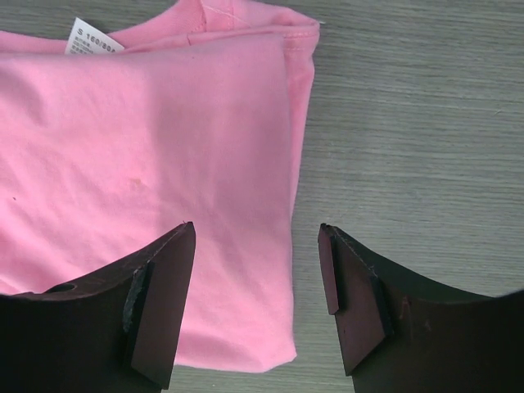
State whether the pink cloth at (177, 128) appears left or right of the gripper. left
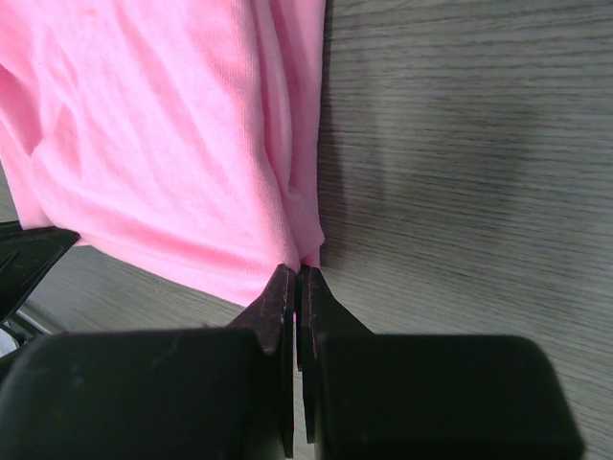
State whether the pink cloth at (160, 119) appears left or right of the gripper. left
